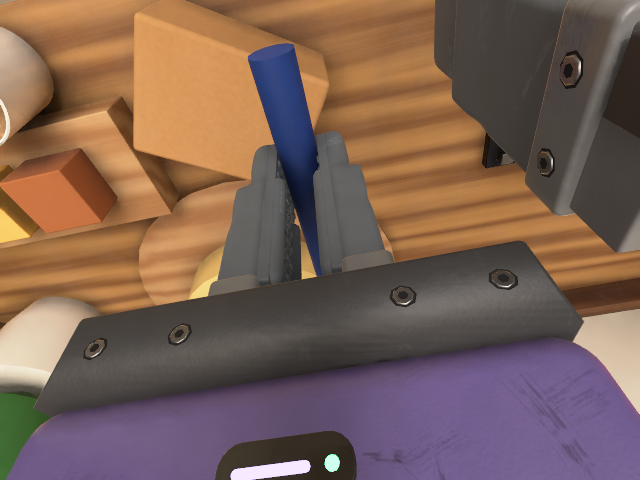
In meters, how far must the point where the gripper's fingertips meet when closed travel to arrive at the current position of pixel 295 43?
0.27

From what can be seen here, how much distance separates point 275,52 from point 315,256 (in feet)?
0.30

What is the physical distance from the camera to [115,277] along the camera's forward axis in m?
0.58

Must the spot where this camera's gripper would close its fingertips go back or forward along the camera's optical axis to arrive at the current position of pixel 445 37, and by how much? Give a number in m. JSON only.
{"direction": "back", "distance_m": 0.048}

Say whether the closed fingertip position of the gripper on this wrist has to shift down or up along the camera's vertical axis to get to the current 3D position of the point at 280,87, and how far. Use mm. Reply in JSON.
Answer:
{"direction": "up", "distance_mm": 18}

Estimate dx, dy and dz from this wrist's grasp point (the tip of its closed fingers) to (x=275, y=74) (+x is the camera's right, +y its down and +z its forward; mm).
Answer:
(-7, -21, -42)

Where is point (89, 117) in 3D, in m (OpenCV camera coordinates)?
(-0.241, -0.128, 0.357)

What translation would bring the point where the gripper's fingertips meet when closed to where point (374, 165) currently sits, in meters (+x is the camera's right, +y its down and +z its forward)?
(0.082, -0.070, 0.317)

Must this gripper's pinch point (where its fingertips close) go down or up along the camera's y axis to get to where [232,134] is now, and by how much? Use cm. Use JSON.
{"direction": "up", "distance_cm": 6.7}

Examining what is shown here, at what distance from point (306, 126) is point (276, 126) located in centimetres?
1.1

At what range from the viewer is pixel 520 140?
0.07 meters

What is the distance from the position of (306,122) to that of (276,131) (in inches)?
0.44

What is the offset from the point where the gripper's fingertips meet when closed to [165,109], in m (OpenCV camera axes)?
(-0.130, -0.084, 0.152)

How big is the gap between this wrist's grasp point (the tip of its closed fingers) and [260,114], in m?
0.19

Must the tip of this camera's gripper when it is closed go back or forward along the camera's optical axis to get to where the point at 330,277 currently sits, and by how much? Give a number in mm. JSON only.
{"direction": "back", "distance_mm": 81}

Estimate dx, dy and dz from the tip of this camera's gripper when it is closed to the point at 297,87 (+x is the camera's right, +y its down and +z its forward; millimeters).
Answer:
(-1, -19, -36)

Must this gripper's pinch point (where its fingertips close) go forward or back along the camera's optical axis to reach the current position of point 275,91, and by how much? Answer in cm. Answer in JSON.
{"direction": "back", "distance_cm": 3.8}

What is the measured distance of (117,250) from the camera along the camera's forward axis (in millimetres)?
544

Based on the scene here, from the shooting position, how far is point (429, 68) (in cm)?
38.7

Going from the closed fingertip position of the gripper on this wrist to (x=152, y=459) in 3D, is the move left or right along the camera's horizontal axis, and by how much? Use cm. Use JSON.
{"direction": "left", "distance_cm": 1.7}
